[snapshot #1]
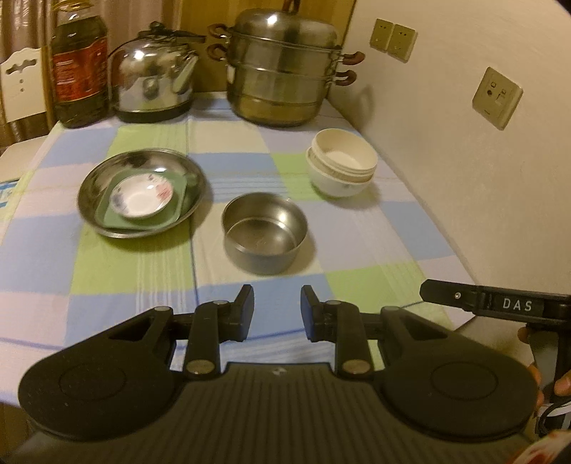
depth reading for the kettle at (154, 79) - 501 mm
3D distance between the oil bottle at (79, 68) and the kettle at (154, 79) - 202 mm
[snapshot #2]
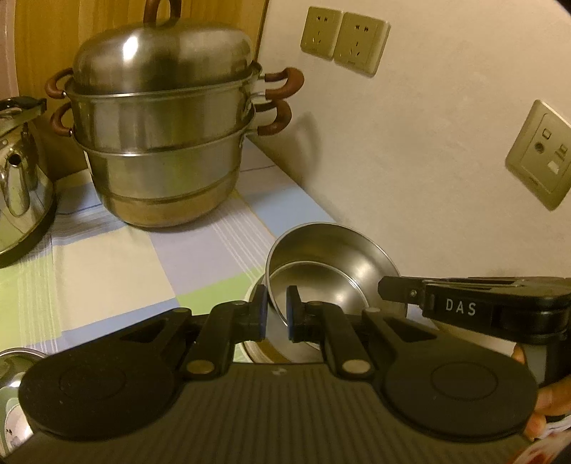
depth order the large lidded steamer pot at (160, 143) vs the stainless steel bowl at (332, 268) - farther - The large lidded steamer pot
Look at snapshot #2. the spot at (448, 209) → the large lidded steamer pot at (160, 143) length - 368 mm
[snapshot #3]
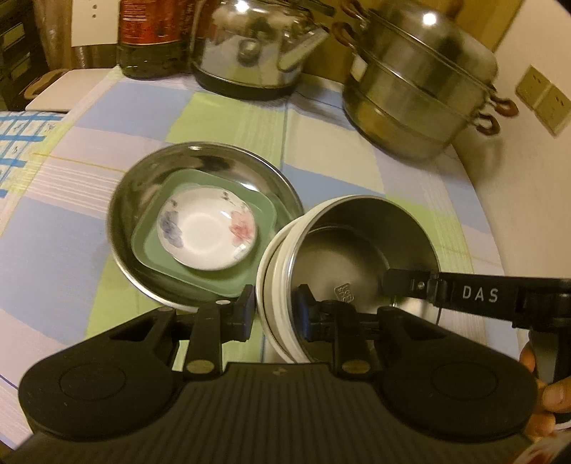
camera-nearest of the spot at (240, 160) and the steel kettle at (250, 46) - The spot at (240, 160)
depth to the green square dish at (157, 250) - 258 mm
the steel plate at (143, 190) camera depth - 270 mm
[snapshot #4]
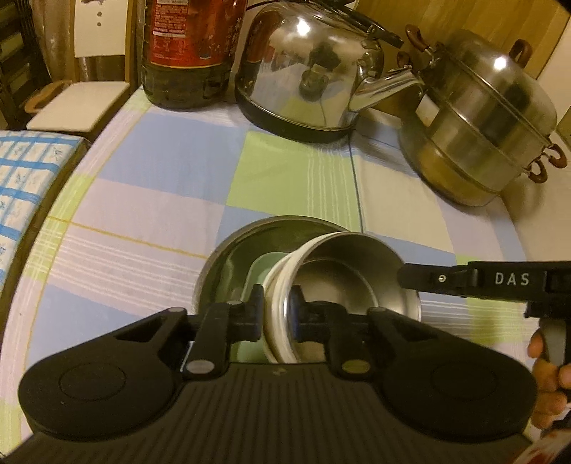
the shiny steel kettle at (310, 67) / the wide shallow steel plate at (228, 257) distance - 277 mm
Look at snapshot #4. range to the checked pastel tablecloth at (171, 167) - 317 mm
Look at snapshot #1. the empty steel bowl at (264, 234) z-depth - 396 mm
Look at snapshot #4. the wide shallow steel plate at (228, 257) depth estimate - 238 mm
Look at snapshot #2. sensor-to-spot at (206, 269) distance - 353 mm
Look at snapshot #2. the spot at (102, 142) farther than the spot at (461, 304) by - 146 mm
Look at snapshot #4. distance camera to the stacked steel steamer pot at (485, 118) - 289 mm
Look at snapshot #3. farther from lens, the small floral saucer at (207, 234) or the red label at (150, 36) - The red label
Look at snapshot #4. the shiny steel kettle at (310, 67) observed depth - 323 mm
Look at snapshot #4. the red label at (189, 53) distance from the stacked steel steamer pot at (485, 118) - 448 mm
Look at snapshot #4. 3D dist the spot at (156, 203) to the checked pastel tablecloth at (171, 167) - 59 mm
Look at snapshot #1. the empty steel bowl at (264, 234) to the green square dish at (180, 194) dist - 155 mm
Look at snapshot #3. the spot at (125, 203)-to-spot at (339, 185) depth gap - 135 mm
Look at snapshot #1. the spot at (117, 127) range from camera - 533 mm
